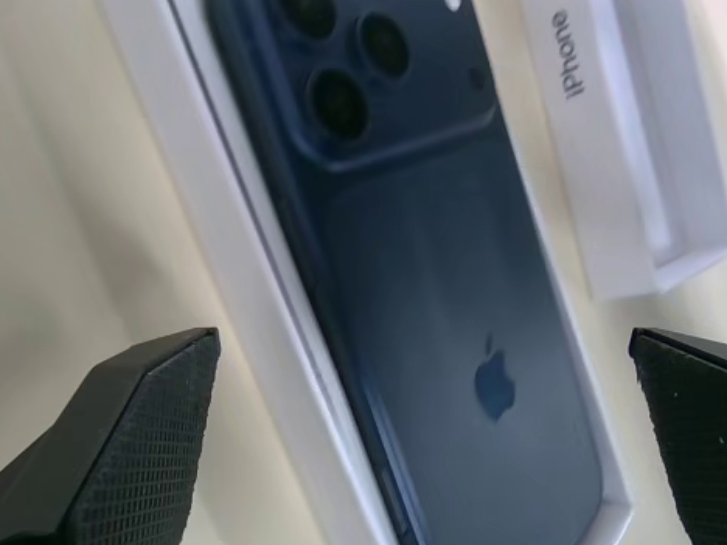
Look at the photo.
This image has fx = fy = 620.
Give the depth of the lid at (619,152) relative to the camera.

21.8 cm

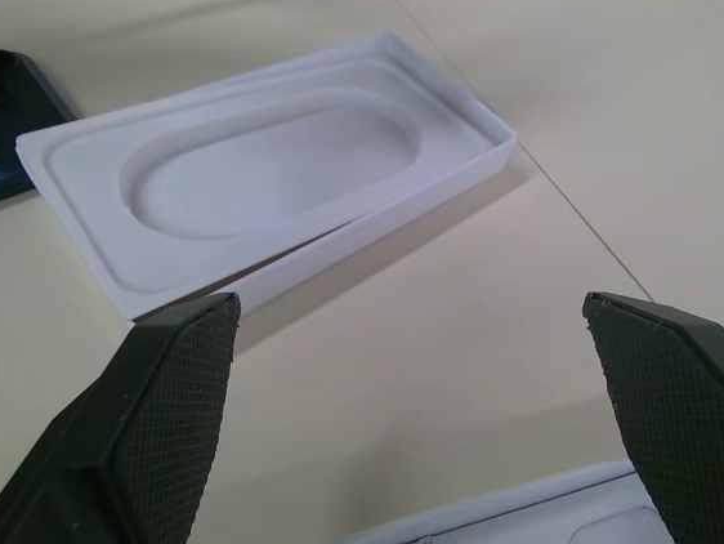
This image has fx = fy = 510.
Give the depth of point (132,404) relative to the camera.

6.2 cm

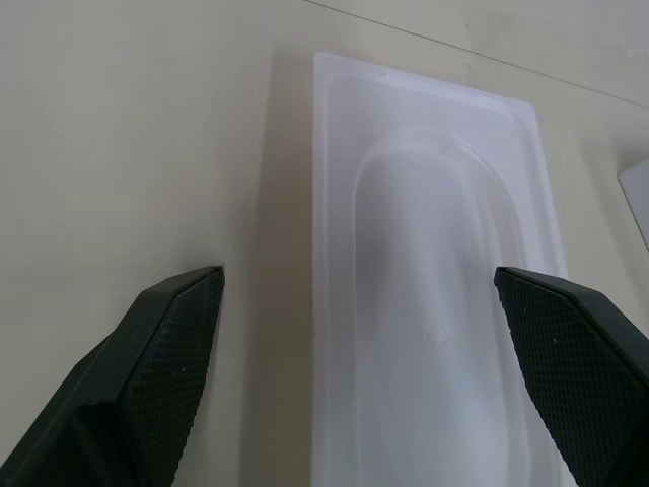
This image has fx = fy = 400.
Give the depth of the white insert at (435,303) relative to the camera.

11.7 cm

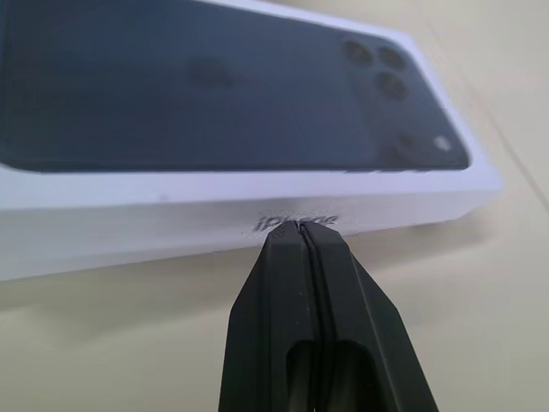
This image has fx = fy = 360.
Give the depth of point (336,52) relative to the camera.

13.6 cm

